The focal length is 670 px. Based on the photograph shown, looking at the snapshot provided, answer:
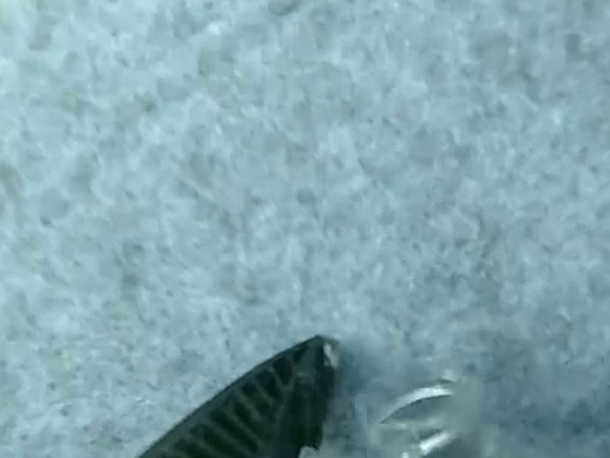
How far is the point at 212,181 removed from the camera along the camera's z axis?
4.30 inches

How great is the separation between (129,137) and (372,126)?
0.04 meters

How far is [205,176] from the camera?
0.11 metres

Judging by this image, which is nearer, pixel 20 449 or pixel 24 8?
pixel 24 8

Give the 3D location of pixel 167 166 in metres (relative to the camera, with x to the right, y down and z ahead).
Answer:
(-0.021, -0.010, 0.109)

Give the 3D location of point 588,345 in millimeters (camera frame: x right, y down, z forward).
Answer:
(48, 20, 109)

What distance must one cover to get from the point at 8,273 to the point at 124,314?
20mm

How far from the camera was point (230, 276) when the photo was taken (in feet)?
0.37

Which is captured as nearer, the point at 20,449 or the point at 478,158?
the point at 478,158

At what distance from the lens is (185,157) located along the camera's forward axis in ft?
0.36

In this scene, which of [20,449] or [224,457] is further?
[20,449]

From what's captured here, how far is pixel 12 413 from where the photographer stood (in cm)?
12.7

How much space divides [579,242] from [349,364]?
44 mm

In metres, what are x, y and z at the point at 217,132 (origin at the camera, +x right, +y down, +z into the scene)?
(-0.013, -0.015, 0.107)

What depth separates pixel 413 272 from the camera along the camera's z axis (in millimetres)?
109

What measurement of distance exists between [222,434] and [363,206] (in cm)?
4.0

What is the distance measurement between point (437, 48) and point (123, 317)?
0.07 metres

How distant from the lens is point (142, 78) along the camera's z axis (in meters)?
0.11

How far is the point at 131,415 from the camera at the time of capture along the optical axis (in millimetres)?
123

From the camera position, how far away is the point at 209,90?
0.10 meters
